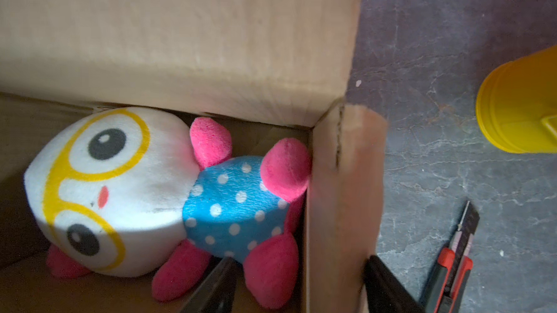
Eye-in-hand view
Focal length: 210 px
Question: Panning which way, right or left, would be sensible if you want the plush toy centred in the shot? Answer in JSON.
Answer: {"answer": "left"}

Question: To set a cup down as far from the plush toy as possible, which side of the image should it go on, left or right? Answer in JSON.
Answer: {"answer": "right"}

